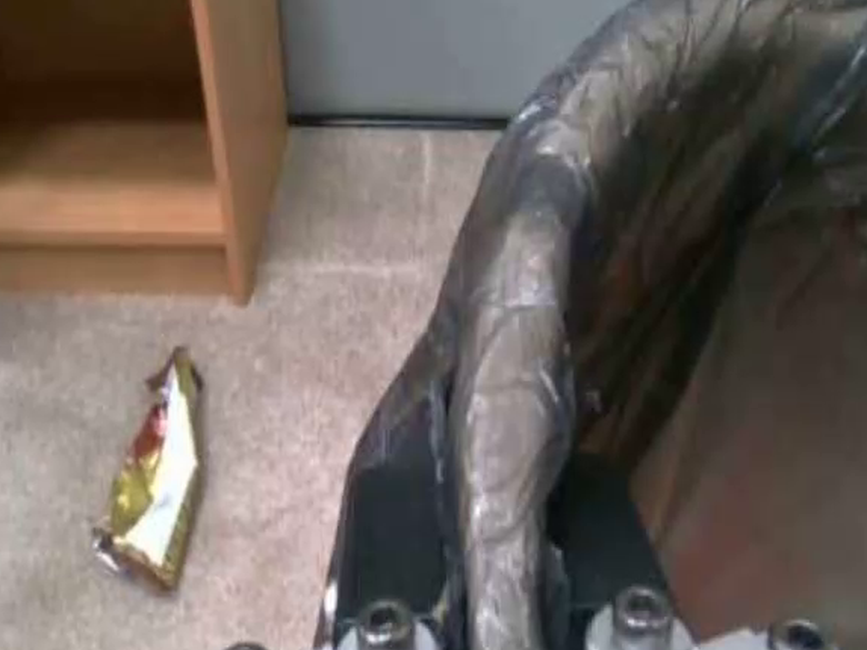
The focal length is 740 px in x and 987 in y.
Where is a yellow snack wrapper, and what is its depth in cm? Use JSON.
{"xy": [158, 481], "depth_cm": 65.1}
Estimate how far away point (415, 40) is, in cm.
100.6
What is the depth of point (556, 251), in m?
0.129
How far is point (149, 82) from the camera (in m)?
1.004
